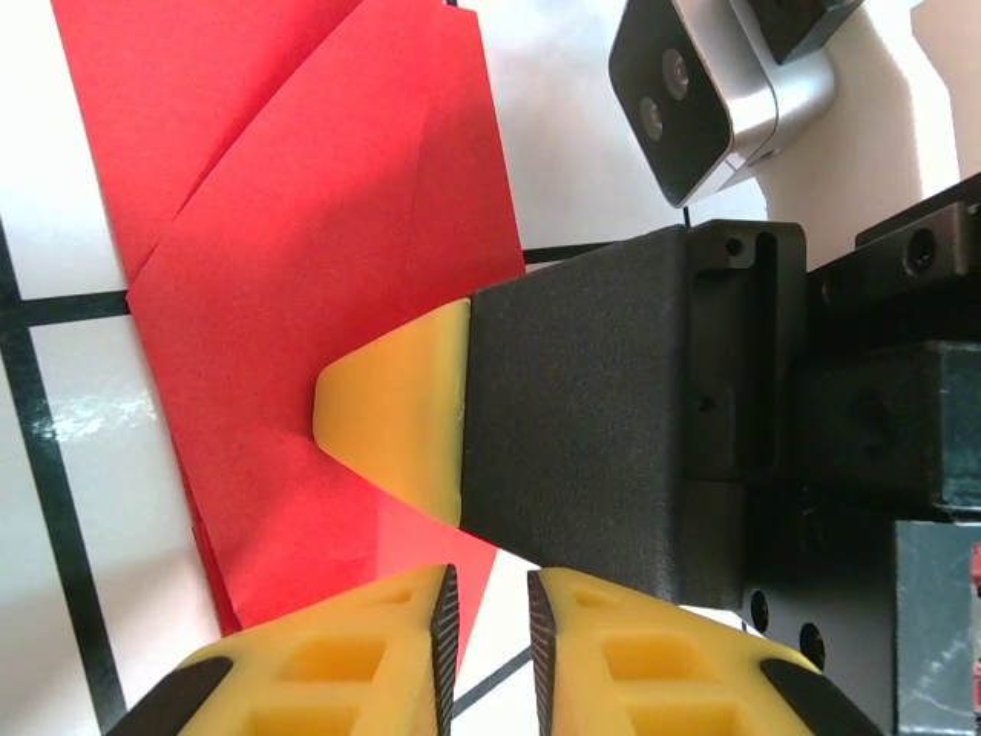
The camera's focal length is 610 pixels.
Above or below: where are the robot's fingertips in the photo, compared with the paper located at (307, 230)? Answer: below
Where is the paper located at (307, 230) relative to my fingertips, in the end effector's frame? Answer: 3.7 cm left, then 4.4 cm up, then 5.0 cm forward
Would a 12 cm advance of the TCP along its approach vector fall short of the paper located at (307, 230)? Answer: no
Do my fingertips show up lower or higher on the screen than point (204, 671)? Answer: higher
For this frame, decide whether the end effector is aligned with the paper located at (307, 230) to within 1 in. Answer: no
